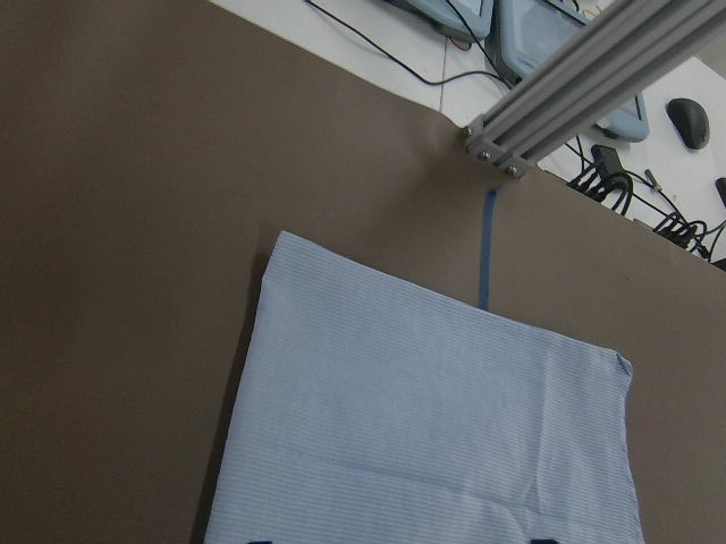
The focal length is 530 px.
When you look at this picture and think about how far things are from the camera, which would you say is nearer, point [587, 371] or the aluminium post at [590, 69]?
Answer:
aluminium post at [590, 69]
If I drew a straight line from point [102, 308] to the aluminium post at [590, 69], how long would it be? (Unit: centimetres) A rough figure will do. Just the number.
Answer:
36
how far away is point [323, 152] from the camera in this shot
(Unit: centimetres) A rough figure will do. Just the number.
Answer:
40
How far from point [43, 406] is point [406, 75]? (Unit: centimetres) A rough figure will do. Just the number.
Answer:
54
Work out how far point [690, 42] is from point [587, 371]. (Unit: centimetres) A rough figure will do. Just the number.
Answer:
26
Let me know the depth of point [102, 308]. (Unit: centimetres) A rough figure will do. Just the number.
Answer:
28
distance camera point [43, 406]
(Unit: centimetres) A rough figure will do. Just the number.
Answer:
25
